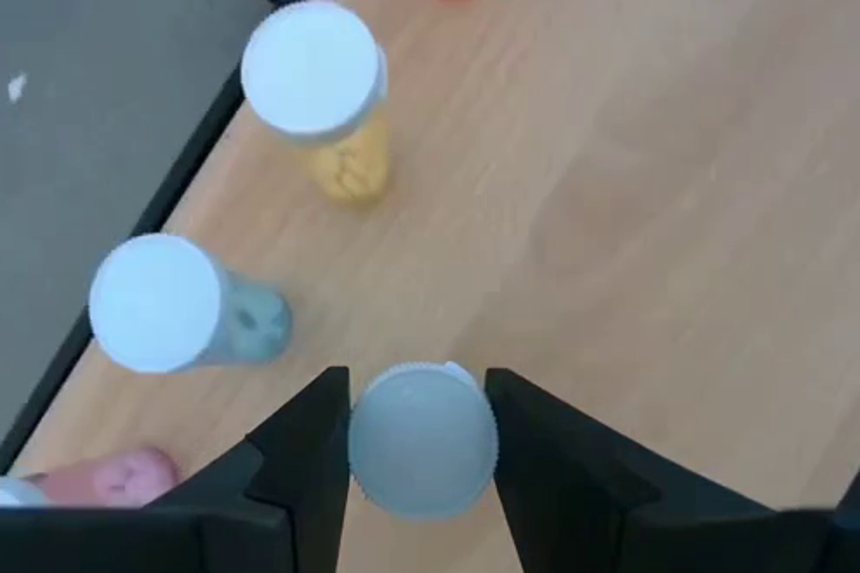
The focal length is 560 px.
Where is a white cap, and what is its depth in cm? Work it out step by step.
Position in the image: (424, 447)
Endpoints: (423, 363), (423, 518)
Apparent size = 518 - 363 = 155 px
True size: about 2.5 cm
Depth = focal length * true size / apparent size = 560 * 2.5 / 155 = 9.0 cm
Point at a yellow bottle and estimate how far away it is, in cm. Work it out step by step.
Position in the image: (313, 61)
Endpoints: (287, 138), (383, 56)
Apparent size = sqrt((383 - 287)^2 + (138 - 56)^2) = 126 px
True size: about 2.4 cm
Depth = focal length * true size / apparent size = 560 * 2.4 / 126 = 10.7 cm
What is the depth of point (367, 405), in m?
0.094
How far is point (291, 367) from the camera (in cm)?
15.6
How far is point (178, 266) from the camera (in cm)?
10.1
